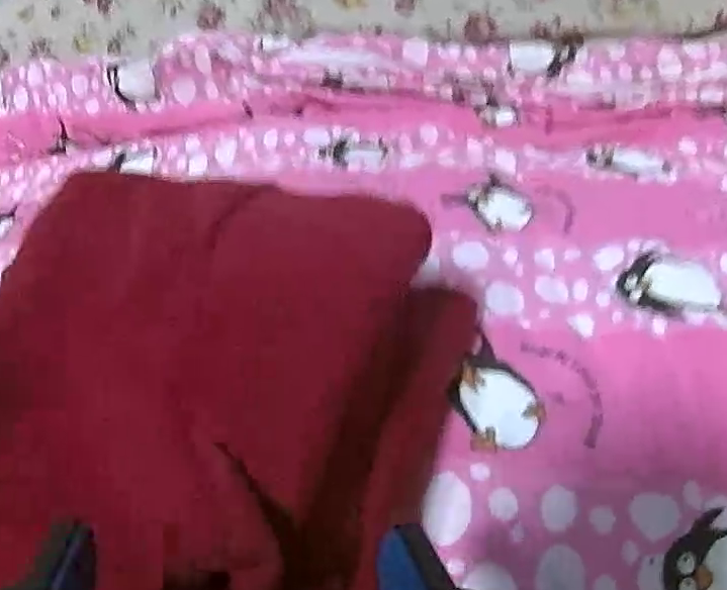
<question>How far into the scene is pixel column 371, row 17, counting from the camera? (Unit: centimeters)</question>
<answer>43</answer>
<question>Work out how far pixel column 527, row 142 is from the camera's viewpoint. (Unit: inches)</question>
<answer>15</answer>
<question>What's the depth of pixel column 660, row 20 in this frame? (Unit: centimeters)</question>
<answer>38</answer>
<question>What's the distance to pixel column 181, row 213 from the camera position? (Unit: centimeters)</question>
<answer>23</answer>
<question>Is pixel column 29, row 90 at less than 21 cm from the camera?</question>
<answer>no</answer>
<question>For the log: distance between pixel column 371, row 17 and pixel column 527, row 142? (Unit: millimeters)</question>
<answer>147</answer>
